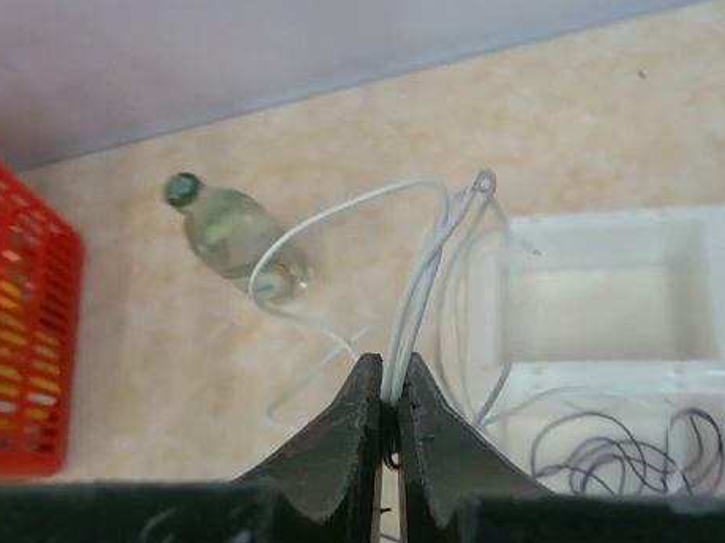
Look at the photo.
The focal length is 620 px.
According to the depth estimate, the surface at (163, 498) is 3.4 cm from the camera.
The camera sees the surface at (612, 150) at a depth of 53.3 cm.
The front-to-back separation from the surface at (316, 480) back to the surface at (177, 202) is 36.9 cm.
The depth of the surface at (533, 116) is 57.4 cm.
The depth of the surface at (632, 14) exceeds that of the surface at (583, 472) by 15.4 cm.
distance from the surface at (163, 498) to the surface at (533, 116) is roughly 58.8 cm
